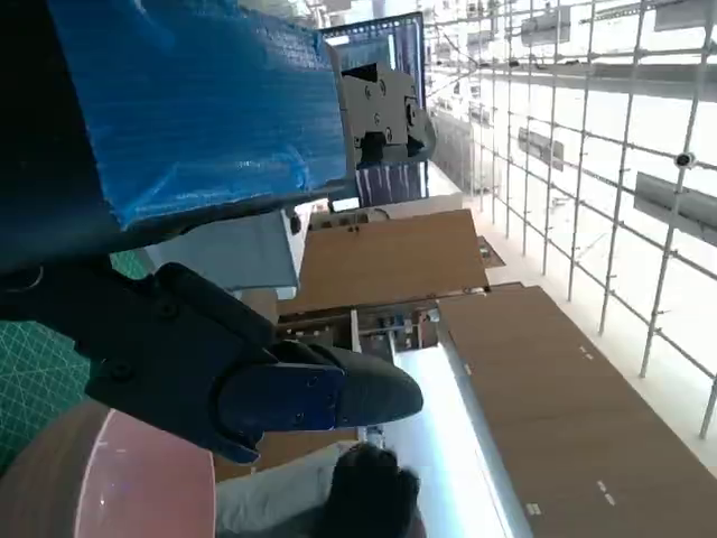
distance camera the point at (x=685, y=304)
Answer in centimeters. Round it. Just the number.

279

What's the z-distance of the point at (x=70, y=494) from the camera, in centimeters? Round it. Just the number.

23

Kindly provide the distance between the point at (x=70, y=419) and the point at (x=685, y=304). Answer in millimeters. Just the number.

3404

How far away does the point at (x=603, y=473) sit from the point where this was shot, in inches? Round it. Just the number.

75

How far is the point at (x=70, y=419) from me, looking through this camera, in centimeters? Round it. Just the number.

28

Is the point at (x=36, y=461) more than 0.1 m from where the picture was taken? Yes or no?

Yes

